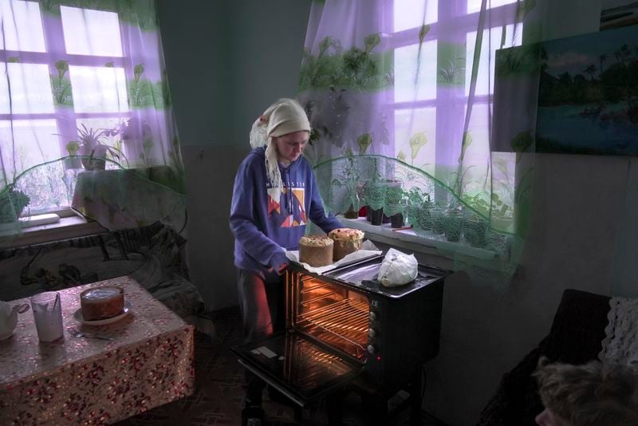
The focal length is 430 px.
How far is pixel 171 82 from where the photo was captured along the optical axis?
3604mm

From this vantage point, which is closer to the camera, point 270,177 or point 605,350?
point 605,350

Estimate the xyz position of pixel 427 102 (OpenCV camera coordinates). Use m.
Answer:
(0.53, -0.54, 2.11)

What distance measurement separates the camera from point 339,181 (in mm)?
2553

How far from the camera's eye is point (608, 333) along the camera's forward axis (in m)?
1.48

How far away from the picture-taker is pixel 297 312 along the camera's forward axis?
2.15 meters

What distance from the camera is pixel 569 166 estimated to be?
5.95 ft

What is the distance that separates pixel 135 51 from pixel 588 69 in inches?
113

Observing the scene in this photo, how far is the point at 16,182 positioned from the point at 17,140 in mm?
272

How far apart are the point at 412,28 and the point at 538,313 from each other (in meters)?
1.48

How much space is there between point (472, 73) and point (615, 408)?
1.36 metres

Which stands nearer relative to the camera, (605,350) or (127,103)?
(605,350)

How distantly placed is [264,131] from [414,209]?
892 mm

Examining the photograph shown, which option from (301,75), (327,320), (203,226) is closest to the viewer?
(327,320)

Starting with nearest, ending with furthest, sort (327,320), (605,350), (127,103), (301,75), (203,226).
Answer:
(605,350), (327,320), (301,75), (127,103), (203,226)

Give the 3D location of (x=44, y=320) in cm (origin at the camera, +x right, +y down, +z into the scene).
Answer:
(-96, 37, 151)

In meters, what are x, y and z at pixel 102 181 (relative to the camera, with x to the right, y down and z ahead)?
(-1.58, -0.23, 3.17)

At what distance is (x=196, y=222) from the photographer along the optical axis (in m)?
3.85

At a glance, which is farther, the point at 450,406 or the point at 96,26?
the point at 96,26

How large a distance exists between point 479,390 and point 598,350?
93 centimetres

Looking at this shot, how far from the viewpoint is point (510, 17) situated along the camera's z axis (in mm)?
1773

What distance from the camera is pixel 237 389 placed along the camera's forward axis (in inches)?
113

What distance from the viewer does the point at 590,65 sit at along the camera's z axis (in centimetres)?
167
